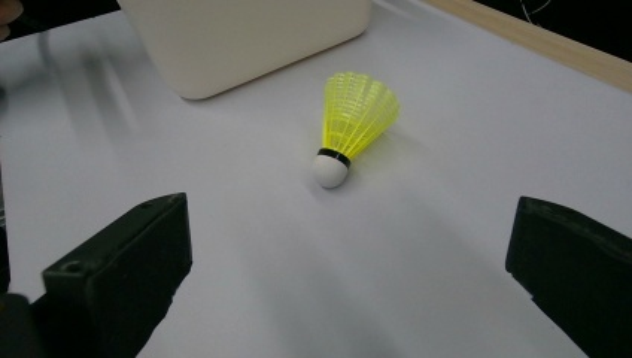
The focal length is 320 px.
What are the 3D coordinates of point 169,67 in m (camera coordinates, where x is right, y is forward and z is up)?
(-0.129, 0.285, 0.099)

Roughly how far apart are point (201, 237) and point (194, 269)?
0.023m

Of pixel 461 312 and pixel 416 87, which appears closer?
pixel 461 312

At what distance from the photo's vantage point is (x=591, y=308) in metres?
0.062

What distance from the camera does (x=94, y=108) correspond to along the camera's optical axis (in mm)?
326

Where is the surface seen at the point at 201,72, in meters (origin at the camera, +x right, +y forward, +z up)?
(-0.103, 0.295, 0.099)

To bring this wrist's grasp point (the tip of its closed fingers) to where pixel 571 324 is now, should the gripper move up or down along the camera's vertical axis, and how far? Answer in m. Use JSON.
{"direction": "down", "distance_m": 0.022}

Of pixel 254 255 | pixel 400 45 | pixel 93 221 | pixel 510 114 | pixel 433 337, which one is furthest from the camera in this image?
pixel 400 45

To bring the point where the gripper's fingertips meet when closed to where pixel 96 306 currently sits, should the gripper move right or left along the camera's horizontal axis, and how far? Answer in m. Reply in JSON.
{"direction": "left", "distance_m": 0.043}

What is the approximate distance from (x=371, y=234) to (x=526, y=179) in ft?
0.415

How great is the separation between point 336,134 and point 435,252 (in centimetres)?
10.5

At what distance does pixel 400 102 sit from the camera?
0.997 feet

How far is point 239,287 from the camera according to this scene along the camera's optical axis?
203 mm

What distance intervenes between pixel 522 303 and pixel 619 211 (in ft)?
0.346

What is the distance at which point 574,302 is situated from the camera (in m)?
0.065

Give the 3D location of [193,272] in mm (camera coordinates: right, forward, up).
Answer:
(-79, 210, -60)

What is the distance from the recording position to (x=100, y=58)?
38.4 centimetres

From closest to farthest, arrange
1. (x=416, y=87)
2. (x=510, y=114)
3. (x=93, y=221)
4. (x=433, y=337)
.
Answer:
(x=433, y=337), (x=93, y=221), (x=510, y=114), (x=416, y=87)

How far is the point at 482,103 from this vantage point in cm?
29.6

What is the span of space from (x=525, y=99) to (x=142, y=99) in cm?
37.3

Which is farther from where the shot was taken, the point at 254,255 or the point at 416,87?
the point at 416,87

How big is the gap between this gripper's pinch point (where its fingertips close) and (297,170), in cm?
14.9

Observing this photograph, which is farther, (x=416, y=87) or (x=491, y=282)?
(x=416, y=87)

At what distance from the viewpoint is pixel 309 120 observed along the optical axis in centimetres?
29.6

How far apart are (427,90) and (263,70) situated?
0.164 metres

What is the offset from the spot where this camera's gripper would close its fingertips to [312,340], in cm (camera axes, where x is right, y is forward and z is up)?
(-1.0, 6.8, -8.2)

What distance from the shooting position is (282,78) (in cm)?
33.9
